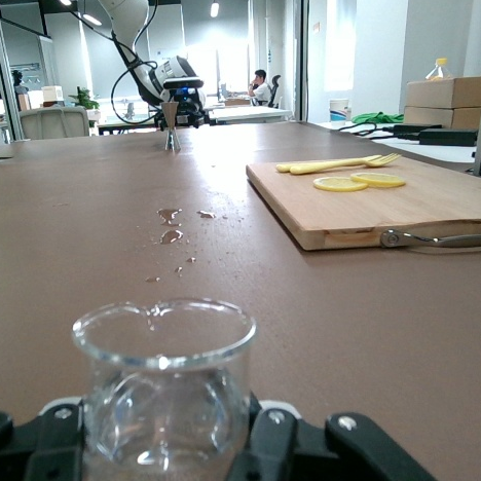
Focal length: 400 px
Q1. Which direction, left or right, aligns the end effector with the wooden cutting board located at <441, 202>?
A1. Right.

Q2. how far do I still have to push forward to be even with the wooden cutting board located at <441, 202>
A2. Roughly 200 millimeters.

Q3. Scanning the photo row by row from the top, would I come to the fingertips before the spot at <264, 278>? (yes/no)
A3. No.

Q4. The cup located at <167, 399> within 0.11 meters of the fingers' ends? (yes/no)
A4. Yes.

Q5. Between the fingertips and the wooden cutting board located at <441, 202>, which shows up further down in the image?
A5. The fingertips.

